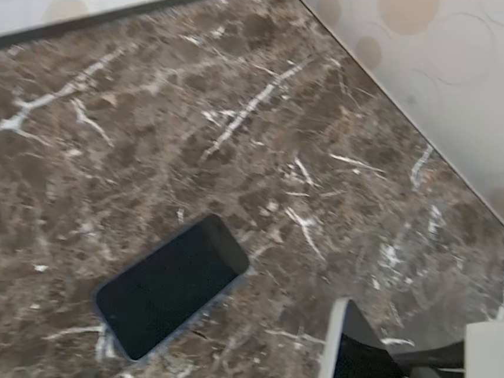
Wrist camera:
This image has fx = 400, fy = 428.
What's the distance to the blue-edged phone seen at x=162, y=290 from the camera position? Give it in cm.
Close to 37.0 cm.
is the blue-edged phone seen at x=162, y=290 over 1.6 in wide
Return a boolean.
true
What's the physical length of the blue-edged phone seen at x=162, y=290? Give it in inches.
around 5.6 in
